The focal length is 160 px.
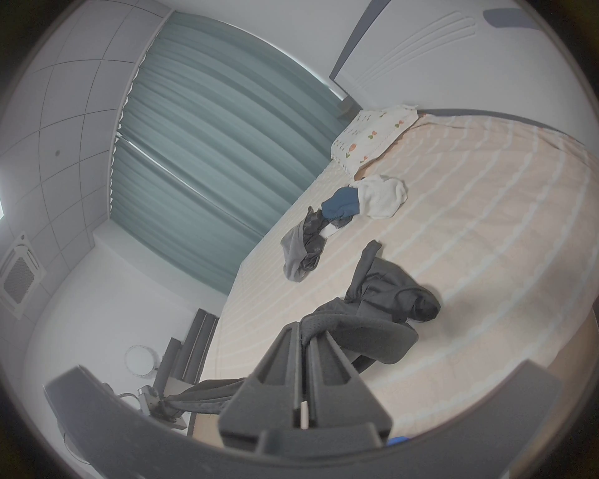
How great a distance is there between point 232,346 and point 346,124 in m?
1.947

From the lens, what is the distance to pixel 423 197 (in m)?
0.344

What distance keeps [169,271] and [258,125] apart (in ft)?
8.819

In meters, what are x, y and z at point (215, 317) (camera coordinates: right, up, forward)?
(-1.448, -1.345, 2.456)

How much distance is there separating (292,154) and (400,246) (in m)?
1.442

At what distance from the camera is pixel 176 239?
2.093 m

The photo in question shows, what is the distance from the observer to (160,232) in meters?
2.019

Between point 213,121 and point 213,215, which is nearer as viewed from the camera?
point 213,121

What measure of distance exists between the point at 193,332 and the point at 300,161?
2.849 m

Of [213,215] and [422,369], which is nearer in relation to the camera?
[422,369]

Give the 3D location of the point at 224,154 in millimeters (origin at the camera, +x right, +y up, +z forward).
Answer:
(-761, 874, 1443)

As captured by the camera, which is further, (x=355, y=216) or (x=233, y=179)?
(x=233, y=179)

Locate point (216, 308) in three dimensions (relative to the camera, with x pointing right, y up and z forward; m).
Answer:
(-1.494, -1.241, 2.581)

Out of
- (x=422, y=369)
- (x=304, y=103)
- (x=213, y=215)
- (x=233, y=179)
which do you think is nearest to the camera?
(x=422, y=369)

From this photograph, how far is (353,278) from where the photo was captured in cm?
37.3

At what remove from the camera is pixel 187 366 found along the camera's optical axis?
5.388 feet

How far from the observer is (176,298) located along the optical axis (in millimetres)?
2236

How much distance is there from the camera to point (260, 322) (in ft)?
2.227

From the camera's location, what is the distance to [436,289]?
8.81 inches

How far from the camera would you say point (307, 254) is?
600 mm

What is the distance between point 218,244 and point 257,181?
1.092 meters

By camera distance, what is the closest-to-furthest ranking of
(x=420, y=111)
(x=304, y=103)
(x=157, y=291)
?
(x=420, y=111)
(x=304, y=103)
(x=157, y=291)

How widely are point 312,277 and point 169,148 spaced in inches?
81.02
